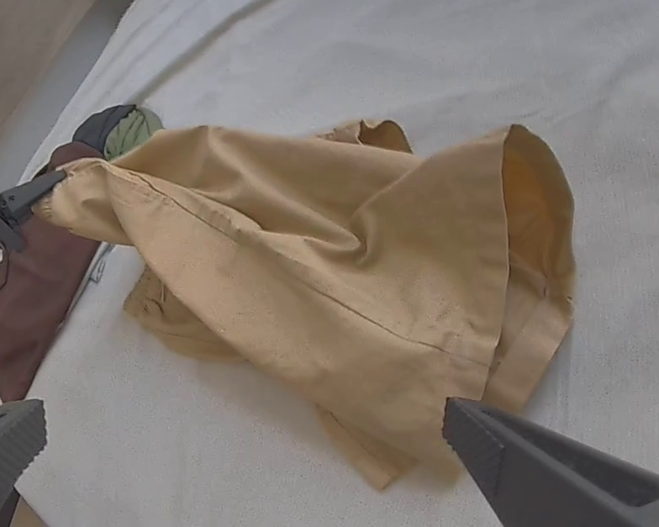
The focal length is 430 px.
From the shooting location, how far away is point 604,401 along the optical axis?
231mm

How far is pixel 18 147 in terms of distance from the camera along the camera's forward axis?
0.91 meters

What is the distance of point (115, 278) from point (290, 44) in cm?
38.7

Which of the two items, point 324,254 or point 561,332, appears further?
point 324,254

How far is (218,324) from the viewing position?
12.22 inches

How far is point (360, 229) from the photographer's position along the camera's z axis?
0.30 m

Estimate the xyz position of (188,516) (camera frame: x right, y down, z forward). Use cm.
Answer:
(-10.5, 20.9, 32.4)

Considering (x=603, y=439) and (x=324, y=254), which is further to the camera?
(x=324, y=254)

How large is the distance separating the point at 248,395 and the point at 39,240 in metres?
0.43

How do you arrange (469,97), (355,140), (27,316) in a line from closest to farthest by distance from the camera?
(355,140) → (469,97) → (27,316)

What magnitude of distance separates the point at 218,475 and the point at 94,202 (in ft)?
0.87

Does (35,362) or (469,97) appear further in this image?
(35,362)

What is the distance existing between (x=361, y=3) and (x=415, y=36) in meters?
0.13

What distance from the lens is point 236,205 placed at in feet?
1.11

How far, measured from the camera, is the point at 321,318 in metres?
0.27

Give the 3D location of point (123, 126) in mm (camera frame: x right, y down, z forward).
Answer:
(-317, -209, 605)

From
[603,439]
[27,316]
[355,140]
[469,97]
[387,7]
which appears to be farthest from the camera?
[27,316]

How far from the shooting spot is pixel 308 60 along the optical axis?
1.638 ft

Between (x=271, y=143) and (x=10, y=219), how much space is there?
0.886 ft

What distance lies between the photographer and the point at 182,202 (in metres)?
0.35

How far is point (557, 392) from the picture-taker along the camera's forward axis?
0.25m

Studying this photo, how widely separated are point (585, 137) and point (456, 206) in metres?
0.13

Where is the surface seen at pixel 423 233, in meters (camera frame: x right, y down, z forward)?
(0.058, -0.018, 0.271)
